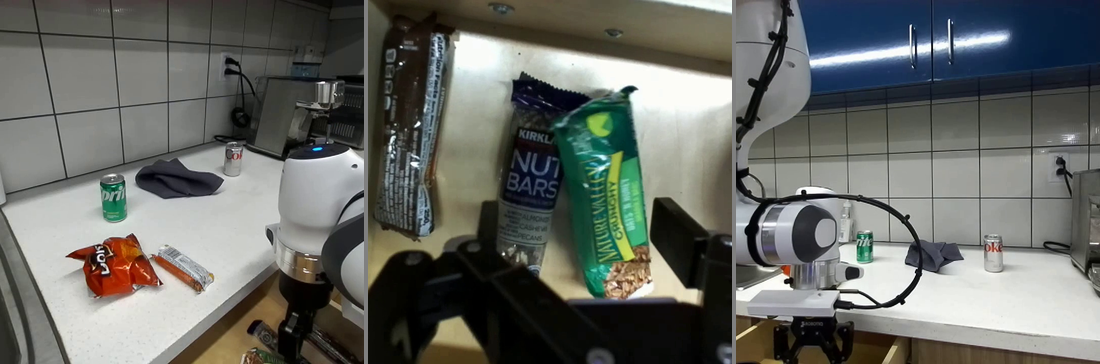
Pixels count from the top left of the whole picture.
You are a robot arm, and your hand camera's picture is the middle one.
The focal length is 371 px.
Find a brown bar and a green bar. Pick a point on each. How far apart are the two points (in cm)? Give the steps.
Brown bar: at (406, 131), depth ≈ 20.7 cm
Green bar: at (604, 192), depth ≈ 20.4 cm
Gap across the image ≈ 11.5 cm
Depth gap = 20.7 - 20.4 = 0.3 cm
Distance = √(gap across the image² + depth gap²) = √(11.5² + 0.3²) = 11.5 cm
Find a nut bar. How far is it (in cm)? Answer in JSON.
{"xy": [531, 176], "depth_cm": 21.3}
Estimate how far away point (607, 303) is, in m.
0.097
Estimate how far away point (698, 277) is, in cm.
12.9
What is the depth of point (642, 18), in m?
0.163
